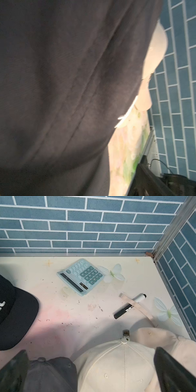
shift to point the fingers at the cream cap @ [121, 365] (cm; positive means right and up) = (+7, -19)
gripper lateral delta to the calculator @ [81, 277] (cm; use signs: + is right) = -3
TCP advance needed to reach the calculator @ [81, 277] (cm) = 38
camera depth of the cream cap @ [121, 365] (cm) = 28
